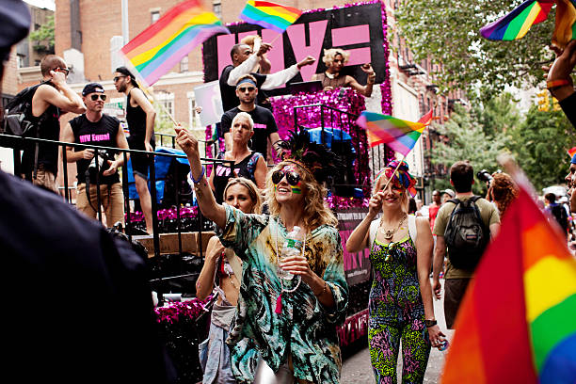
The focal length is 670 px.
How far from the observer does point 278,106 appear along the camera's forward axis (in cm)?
1247

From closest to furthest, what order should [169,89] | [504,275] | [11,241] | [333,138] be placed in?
[11,241] < [504,275] < [333,138] < [169,89]

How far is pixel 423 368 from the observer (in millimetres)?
5047

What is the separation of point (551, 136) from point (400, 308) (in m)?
36.3

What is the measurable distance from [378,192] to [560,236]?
159 inches

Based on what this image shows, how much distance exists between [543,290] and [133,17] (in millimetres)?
51140

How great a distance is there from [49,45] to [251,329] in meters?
61.7

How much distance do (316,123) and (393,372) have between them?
260 inches

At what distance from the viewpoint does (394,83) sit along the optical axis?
130 ft

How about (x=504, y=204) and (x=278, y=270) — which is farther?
(x=504, y=204)

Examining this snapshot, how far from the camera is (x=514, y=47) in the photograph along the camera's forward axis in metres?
19.2

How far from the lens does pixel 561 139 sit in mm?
36750

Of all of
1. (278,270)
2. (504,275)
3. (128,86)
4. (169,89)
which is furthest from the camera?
(169,89)

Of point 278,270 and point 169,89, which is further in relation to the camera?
point 169,89

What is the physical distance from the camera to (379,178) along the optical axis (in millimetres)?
5680

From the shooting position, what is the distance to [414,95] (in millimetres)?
46594

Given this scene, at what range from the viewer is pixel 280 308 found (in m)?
3.98

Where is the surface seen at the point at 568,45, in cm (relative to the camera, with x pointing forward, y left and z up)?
(331, -138, 72)

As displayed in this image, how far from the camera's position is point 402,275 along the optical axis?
529 centimetres

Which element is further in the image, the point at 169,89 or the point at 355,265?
the point at 169,89

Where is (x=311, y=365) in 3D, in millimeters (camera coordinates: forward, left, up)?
(3932, -135, -1014)

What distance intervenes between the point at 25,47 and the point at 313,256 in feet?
191

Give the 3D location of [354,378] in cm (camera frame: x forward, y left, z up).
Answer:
(759, -75, -211)
